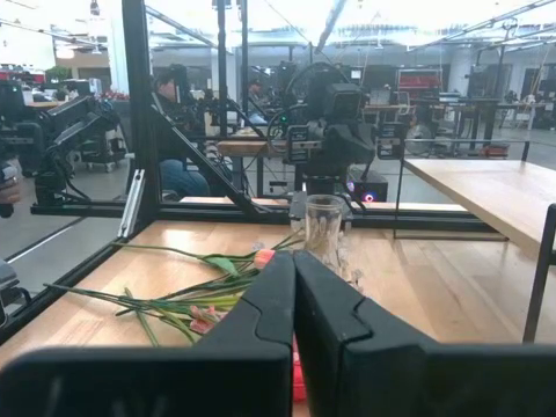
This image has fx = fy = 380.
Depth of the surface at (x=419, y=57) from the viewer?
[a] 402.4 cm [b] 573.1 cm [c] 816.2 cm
a
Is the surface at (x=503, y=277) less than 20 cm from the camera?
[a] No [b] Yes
a
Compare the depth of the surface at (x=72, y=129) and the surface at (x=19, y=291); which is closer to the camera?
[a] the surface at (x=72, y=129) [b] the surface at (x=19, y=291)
b
